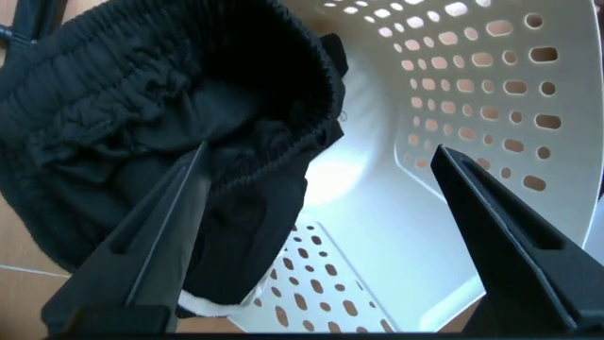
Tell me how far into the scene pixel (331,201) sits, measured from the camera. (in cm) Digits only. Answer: 53.8
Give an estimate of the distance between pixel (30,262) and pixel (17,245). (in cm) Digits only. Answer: 3.6
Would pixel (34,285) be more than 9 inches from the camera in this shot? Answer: Yes.
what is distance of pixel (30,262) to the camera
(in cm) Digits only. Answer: 47.8
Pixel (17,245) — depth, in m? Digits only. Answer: 0.462
